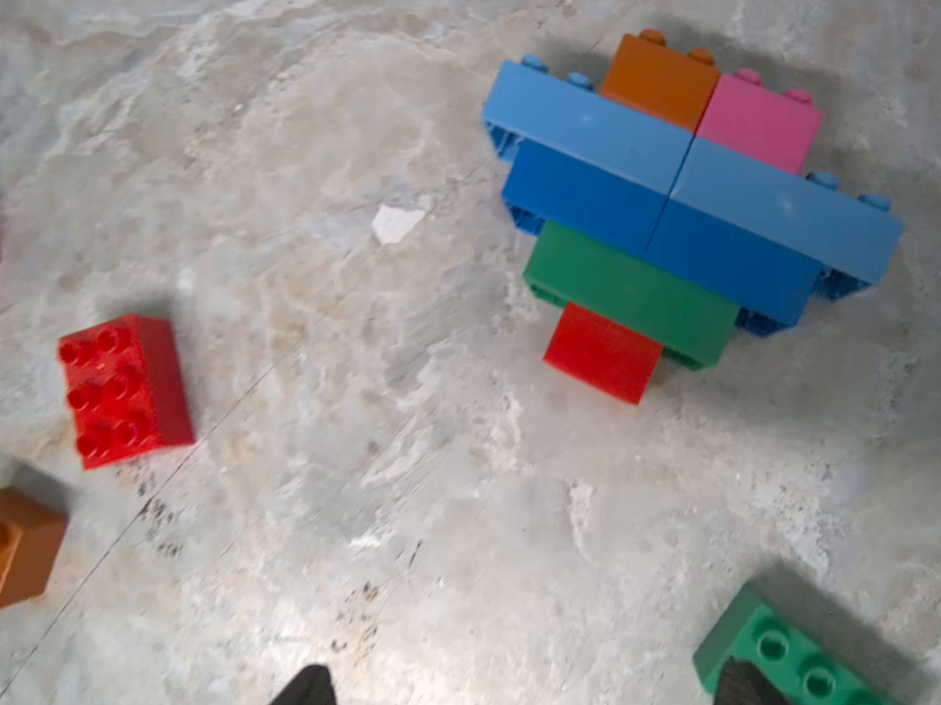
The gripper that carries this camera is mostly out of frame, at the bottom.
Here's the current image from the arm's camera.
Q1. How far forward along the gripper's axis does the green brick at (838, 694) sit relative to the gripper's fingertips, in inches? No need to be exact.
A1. 2 in in the pointing direction.

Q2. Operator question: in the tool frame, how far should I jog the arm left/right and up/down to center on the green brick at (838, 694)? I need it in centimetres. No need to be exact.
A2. It's 10 cm to the right and 6 cm down in the gripper's frame.

